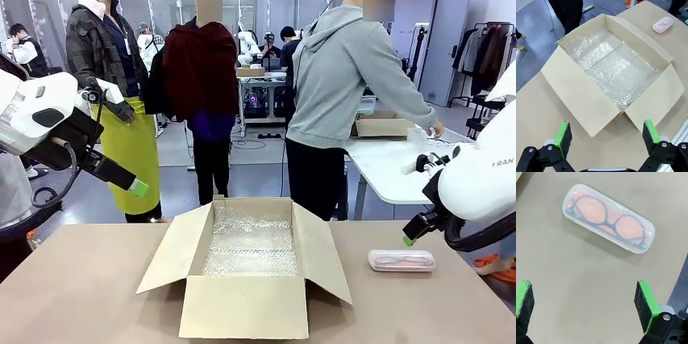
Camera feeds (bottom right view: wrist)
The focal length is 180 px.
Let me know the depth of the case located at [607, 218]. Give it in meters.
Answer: Approx. 0.303 meters
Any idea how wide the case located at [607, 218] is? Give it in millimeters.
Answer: Approx. 61 millimeters
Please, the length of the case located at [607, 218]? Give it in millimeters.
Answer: Approx. 161 millimeters
